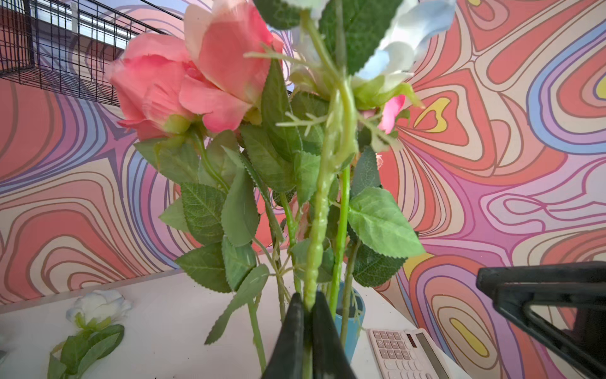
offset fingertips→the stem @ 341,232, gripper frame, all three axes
2.1 cm to the right / 1.3 cm up / 3.3 cm forward.

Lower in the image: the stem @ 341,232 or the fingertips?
The fingertips.

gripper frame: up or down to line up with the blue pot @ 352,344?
Down.

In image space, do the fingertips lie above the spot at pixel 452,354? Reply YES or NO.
YES.

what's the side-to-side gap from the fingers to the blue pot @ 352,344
6.4 cm to the right.

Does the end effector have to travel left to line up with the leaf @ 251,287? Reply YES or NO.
YES.

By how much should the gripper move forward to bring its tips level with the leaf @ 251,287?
4.1 cm.

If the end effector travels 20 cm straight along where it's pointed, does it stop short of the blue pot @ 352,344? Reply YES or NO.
NO.

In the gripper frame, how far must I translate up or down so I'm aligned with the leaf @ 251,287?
4.0 cm down.

